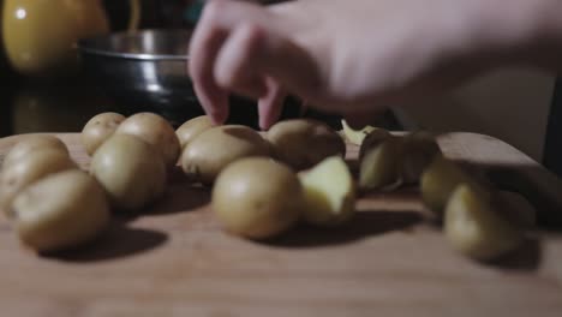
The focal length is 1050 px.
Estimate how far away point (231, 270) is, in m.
0.646
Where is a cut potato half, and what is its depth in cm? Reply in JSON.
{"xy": [328, 192], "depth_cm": 69.7}
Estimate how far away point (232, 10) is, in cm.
68.6
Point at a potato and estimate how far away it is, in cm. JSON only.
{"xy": [60, 211], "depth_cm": 65.4}
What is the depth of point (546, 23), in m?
0.655
